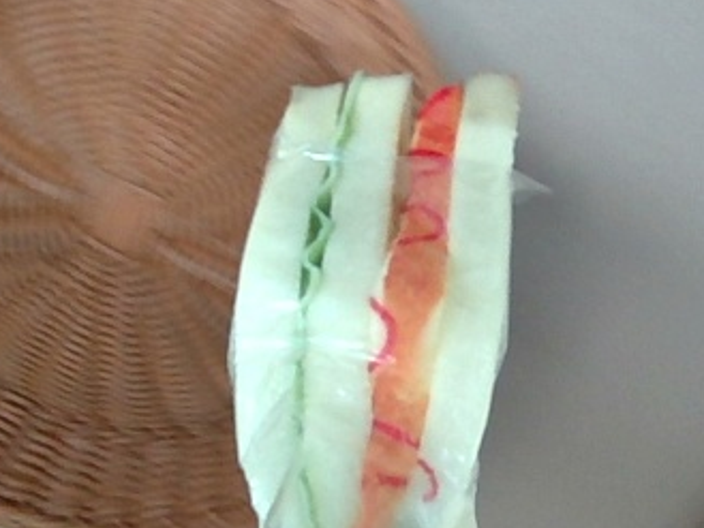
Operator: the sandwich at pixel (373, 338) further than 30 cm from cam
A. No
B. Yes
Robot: A. No
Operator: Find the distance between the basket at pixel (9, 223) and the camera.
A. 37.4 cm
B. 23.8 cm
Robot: A. 37.4 cm
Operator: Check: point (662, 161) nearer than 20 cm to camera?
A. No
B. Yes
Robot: A. No
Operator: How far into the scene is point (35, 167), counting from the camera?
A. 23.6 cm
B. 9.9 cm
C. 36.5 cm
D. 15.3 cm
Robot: C. 36.5 cm
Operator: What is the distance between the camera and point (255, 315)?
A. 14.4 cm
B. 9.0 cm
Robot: A. 14.4 cm
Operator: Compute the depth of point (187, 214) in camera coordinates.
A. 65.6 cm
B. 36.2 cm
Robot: B. 36.2 cm
